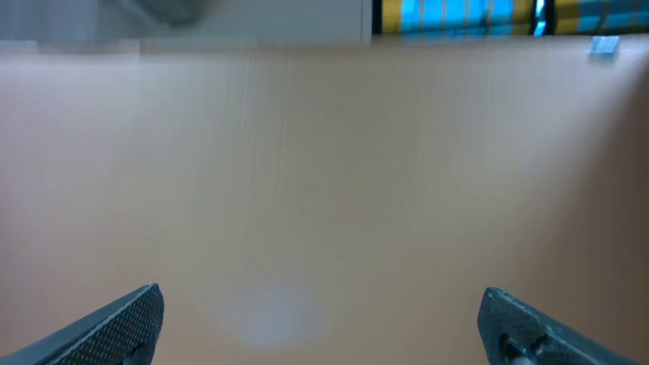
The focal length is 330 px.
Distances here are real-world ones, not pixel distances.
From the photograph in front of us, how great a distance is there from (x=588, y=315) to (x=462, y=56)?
410mm

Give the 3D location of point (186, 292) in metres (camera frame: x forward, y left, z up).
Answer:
(0.544, 0.225, -0.185)

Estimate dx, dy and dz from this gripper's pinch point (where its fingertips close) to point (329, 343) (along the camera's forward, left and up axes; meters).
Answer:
(0.423, -0.012, -0.221)

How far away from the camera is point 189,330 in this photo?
54.7 centimetres

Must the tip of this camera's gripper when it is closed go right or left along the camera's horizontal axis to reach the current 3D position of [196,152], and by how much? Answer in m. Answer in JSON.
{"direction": "left", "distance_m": 0.200}

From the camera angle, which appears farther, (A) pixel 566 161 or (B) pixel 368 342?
(B) pixel 368 342

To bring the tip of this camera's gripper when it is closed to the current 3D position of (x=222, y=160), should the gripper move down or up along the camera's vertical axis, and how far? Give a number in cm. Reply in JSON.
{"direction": "up", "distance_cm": 6.8}

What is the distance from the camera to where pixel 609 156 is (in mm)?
448

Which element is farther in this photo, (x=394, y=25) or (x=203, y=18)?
(x=203, y=18)

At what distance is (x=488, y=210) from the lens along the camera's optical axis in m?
0.476

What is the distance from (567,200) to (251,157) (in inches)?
18.26

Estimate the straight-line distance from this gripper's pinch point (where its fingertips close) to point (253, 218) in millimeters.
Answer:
442

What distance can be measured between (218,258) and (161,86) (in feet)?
0.954

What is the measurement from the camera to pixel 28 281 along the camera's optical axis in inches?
22.97

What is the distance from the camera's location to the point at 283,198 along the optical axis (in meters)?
0.515

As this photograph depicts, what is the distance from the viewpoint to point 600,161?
45.0 cm

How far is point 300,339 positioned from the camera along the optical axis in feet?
1.717

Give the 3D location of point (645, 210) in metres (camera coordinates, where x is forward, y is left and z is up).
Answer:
(0.445, -0.442, -0.039)

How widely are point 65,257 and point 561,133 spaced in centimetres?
81.7

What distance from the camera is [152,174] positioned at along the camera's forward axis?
53.8cm

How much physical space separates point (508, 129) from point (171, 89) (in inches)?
20.21

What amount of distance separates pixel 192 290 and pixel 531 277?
1.725ft

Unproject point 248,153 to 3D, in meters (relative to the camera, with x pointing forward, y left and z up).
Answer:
(0.517, 0.114, 0.044)

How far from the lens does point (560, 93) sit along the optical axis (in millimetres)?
450

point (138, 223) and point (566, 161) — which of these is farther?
point (138, 223)

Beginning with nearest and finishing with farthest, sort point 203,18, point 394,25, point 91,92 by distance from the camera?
point 91,92
point 394,25
point 203,18

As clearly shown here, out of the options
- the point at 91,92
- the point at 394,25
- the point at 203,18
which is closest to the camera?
the point at 91,92
